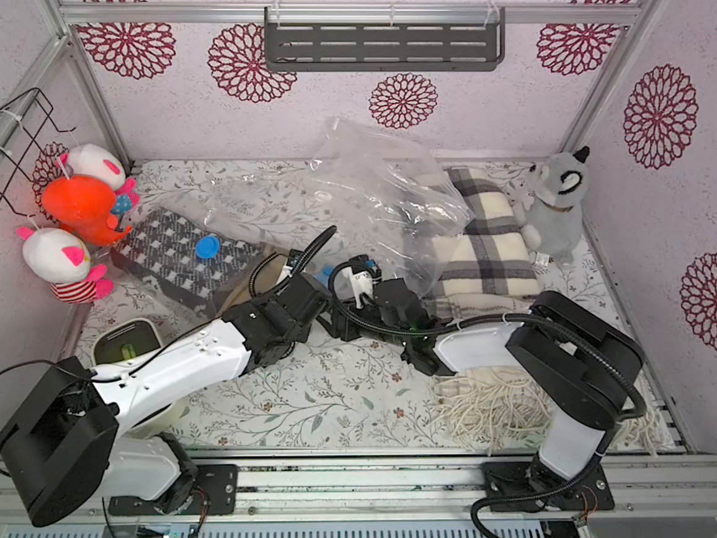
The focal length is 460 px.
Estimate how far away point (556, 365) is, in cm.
48.7
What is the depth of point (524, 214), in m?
1.041
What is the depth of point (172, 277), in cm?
94.1
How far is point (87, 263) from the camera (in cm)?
83.8
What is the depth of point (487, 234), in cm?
104.2
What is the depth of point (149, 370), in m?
0.483
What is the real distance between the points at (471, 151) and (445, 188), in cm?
35.1
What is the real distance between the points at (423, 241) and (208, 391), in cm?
54.4
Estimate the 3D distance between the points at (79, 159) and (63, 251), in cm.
24.3
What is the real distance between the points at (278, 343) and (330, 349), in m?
0.332
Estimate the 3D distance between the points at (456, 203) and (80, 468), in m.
0.720
